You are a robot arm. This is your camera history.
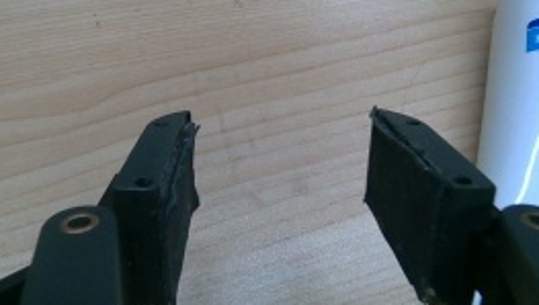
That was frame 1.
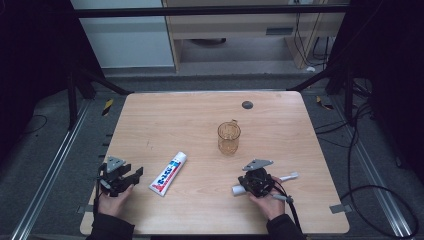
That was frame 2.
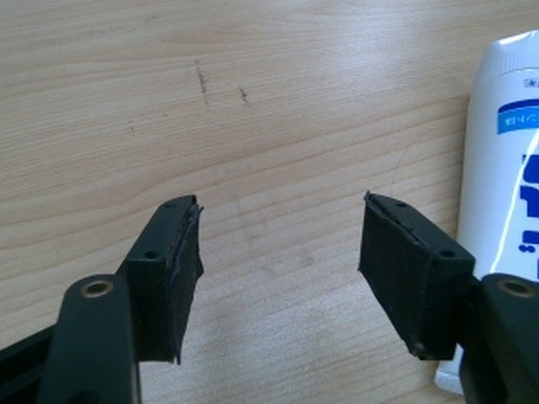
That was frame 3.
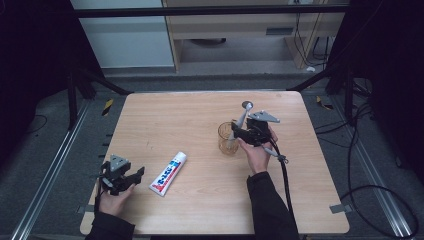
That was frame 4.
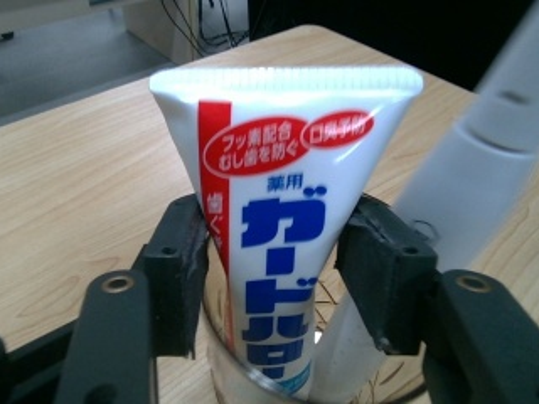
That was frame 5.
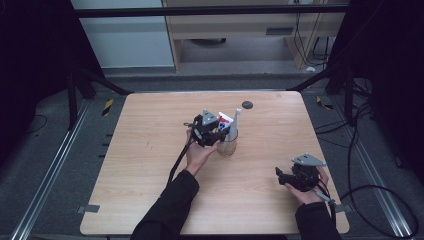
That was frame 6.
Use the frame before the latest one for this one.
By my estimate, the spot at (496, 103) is 85 millimetres from the camera.
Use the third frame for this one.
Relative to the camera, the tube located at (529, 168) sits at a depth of 143 millimetres.
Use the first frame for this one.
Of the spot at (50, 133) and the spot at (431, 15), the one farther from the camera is the spot at (431, 15).
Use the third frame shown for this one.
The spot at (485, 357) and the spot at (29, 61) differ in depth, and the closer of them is the spot at (485, 357).
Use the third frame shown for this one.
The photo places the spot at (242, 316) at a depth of 141 millimetres.
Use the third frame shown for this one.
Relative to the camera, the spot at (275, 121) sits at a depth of 195 millimetres.
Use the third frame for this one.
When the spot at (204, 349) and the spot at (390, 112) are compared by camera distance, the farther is the spot at (390, 112).
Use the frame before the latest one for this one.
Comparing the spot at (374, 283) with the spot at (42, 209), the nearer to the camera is the spot at (374, 283).
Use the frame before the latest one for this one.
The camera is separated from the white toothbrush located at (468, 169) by 94 millimetres.
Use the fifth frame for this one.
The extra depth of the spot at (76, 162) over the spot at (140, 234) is 41 millimetres.
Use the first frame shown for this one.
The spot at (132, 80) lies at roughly 176 millimetres from the camera.
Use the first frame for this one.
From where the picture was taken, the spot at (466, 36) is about 202 millimetres away.
